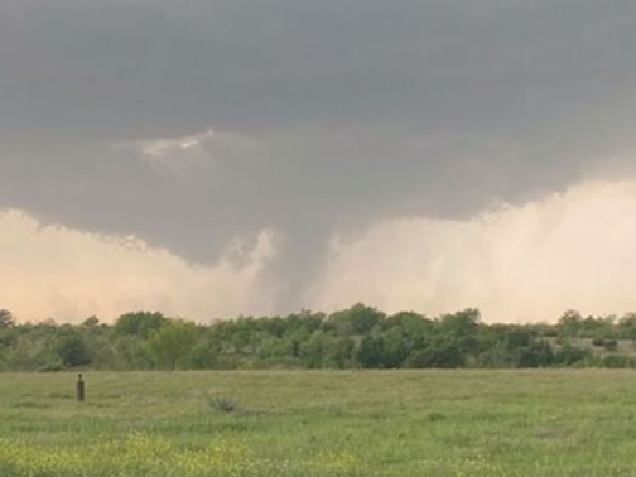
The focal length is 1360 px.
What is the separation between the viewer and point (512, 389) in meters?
46.2

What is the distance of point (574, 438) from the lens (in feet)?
93.0

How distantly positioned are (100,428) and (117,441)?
4.15 m

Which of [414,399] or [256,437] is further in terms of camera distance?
[414,399]

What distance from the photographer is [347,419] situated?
112 feet

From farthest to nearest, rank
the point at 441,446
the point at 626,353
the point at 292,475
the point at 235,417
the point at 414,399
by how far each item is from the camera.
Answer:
the point at 626,353
the point at 414,399
the point at 235,417
the point at 441,446
the point at 292,475

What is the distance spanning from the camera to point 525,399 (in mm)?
41270

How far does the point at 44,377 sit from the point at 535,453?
121ft

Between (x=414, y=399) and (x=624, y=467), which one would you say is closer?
(x=624, y=467)

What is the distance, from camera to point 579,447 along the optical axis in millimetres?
26779

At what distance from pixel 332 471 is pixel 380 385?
2919 centimetres

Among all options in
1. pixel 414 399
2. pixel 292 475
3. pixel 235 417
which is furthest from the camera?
pixel 414 399

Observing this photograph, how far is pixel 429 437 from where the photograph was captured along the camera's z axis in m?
28.5

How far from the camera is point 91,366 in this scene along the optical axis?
246 ft

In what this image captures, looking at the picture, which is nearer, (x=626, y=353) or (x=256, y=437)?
(x=256, y=437)

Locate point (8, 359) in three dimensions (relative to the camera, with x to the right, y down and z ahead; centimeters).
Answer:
(-1653, 644, 7200)

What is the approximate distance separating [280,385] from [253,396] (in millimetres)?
6511

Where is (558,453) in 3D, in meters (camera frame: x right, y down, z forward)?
(4.43, 3.97, 25.52)

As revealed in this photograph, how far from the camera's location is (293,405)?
127ft

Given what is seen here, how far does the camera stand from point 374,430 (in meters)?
30.3

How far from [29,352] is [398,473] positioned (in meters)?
55.8

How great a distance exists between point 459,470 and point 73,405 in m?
20.2

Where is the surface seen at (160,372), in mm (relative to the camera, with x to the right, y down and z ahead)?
(-7381, 6307, 63734)
